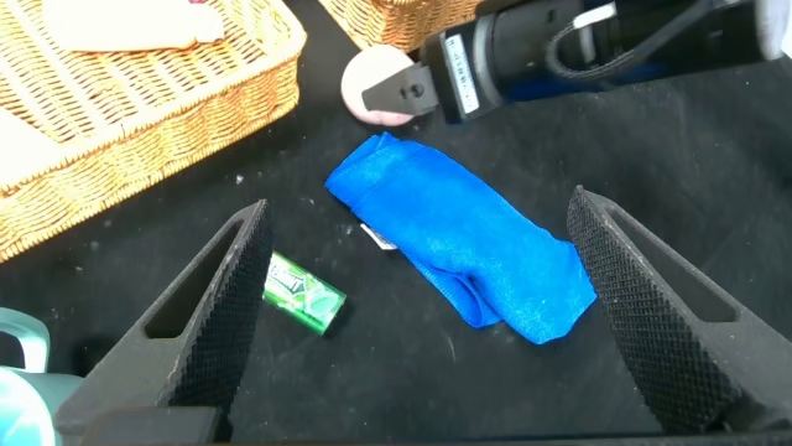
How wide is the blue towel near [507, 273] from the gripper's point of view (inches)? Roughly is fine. 3 inches.
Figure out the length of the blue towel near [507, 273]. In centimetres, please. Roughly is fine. 20 centimetres.
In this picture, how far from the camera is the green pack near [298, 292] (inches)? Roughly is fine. 10 inches.
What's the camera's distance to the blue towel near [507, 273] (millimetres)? 264 millimetres.
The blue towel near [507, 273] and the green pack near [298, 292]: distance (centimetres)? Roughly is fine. 14 centimetres.
